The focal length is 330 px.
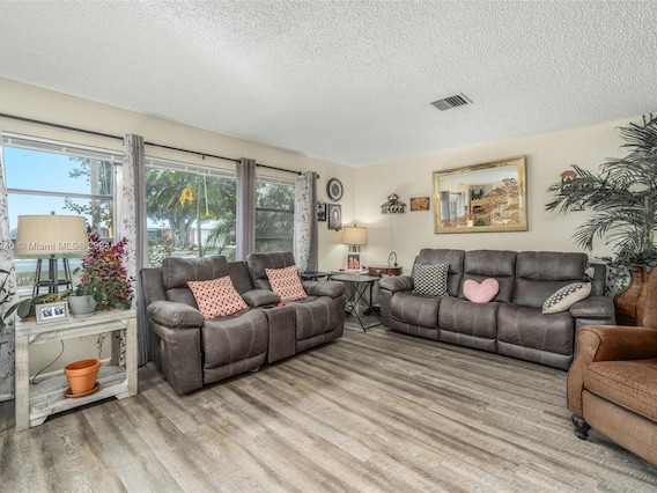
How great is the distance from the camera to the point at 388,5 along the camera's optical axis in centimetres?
173

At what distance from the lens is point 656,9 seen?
5.66 ft

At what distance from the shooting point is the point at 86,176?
9.91 feet

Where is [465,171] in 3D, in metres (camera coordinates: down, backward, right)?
(-1.01, -4.37, 1.85)

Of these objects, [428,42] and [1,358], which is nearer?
[428,42]

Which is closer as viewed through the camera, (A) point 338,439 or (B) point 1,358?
(A) point 338,439

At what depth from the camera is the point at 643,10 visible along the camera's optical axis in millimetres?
1733

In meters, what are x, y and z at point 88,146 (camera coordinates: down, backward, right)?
(-0.89, -2.93, -2.14)

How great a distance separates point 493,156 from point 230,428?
4.16 meters

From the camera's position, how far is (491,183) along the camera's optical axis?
419cm

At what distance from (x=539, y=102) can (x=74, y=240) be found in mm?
3935

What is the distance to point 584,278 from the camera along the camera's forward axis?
3.25m

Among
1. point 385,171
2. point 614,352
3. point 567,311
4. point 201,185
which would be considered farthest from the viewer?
point 385,171

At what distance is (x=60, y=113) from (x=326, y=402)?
321 centimetres

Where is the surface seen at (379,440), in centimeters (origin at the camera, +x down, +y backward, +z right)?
(111, -186, 30)

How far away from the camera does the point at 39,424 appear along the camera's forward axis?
2.08 metres

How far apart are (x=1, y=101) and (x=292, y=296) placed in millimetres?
2908

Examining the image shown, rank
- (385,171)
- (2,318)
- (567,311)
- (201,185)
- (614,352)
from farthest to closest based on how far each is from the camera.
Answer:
(385,171) → (201,185) → (567,311) → (2,318) → (614,352)

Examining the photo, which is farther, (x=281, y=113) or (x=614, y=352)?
(x=281, y=113)

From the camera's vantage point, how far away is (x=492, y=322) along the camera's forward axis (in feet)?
10.5

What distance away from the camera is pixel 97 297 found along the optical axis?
2.41 meters

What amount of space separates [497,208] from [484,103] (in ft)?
5.31

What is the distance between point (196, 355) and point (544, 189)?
13.4 feet
